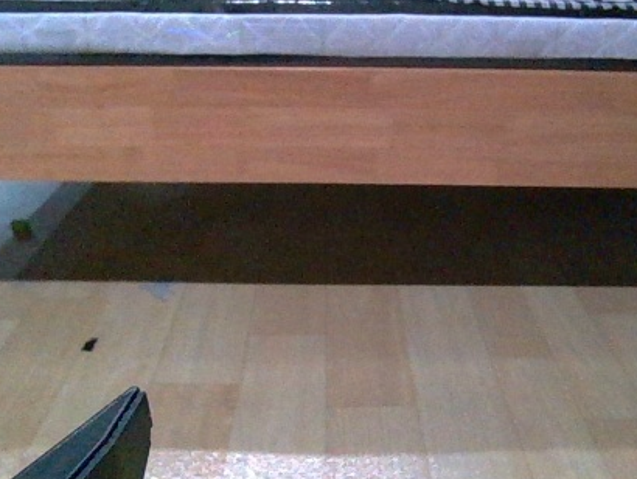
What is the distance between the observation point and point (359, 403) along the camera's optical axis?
88.3cm

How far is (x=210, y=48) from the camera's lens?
850 mm

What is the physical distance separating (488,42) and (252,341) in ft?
1.882

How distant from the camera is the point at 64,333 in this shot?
1027 mm

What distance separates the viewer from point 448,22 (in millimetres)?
827

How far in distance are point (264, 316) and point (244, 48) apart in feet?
1.459

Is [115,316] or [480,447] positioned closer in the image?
[480,447]

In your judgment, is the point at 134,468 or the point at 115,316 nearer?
the point at 134,468

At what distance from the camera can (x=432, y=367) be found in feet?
3.108

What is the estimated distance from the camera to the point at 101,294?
3.682ft

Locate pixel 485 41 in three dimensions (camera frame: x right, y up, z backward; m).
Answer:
(0.224, 0.265, -0.831)

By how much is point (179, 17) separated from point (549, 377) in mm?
740

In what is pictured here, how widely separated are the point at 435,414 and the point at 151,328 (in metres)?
0.489

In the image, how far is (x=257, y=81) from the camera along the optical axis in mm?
844

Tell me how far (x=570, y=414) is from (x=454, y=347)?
208mm

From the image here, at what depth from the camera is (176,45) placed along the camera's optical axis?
85.0 cm

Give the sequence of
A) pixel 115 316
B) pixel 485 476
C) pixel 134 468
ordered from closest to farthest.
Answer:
pixel 134 468
pixel 485 476
pixel 115 316

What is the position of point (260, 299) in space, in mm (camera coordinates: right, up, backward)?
(-103, -107, -1106)

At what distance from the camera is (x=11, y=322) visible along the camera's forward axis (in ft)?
3.457

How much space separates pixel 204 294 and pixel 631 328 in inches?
29.32

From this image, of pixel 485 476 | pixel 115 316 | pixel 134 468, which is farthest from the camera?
pixel 115 316

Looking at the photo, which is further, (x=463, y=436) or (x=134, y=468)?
(x=463, y=436)

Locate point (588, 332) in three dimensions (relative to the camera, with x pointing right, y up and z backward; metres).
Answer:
(0.454, -0.156, -1.013)
